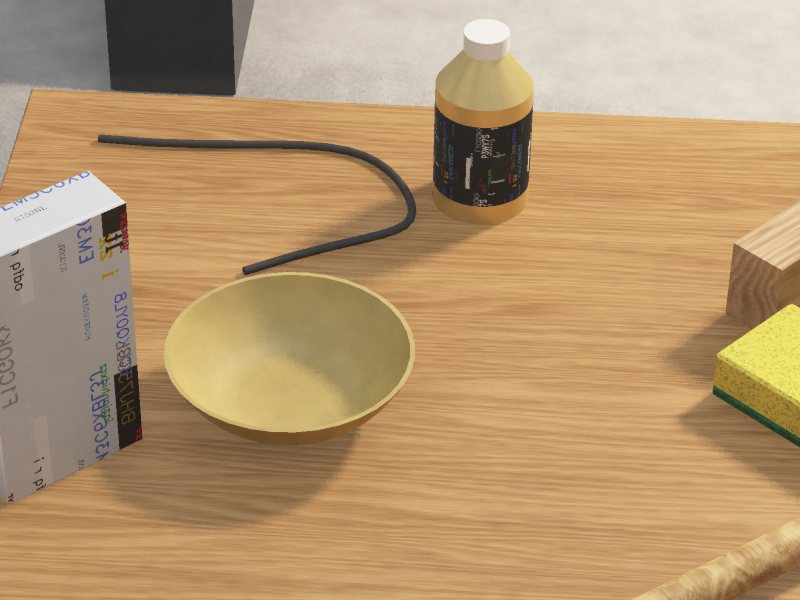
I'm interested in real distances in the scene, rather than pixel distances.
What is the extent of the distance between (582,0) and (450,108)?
1666 mm

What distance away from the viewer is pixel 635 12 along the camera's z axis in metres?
3.247

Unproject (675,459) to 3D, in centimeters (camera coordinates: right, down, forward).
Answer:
(16.5, 9.6, 150.2)

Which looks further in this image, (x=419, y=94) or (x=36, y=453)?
(x=419, y=94)

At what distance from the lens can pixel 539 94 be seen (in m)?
3.095

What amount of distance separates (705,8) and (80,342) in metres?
1.955

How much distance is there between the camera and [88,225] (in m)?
1.390

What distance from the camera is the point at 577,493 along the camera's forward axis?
58.18 inches

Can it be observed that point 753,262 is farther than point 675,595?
Yes

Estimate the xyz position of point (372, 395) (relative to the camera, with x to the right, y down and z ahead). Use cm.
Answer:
(-1.7, 5.8, 152.7)

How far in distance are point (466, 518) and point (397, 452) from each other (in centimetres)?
7.0

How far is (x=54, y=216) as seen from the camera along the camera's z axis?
1388 millimetres

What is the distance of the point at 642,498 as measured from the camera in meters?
1.475

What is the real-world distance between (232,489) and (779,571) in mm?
322

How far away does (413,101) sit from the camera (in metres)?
3.080

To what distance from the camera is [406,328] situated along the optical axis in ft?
5.022

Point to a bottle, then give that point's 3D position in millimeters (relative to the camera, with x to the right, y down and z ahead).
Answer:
(482, 129), at (54, -111, 1635)

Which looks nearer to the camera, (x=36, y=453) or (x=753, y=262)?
(x=36, y=453)
